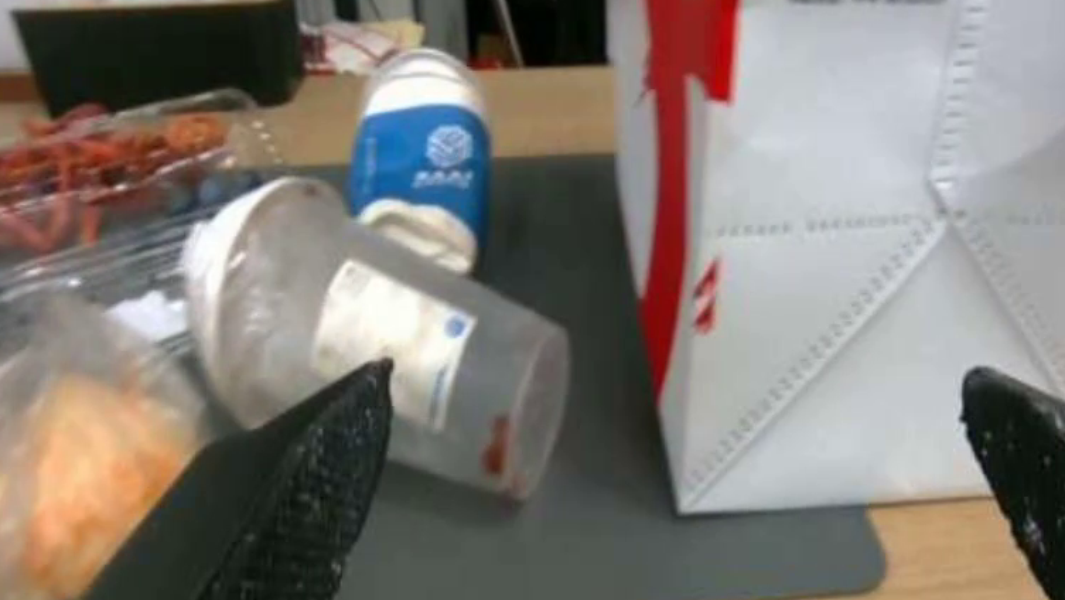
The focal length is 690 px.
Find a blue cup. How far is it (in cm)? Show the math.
Location: (422, 159)
Opposite edges: (353, 147), (490, 165)
Size in pixels = √((490 − 353)² + (165 − 147)²) = 138 px
Real size ≈ 9.0 cm
Depth = focal length × real size ÷ size in pixels = 690 × 9.0 ÷ 138 = 45.0 cm
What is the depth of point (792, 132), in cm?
22.6
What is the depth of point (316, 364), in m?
0.276
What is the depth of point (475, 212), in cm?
44.6
